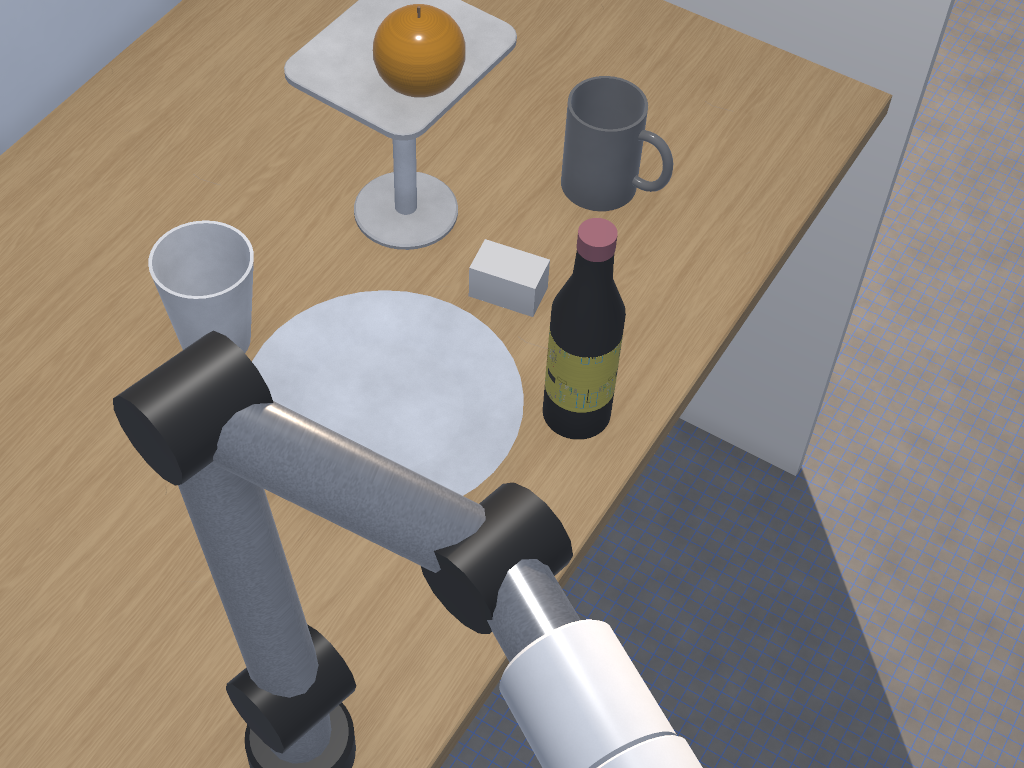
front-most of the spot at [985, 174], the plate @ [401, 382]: the plate @ [401, 382]
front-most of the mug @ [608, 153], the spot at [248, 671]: the spot at [248, 671]
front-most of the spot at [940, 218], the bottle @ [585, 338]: the bottle @ [585, 338]
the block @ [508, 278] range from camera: 1.41 metres
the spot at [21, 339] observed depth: 1.39 metres
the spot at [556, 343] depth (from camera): 1.27 metres
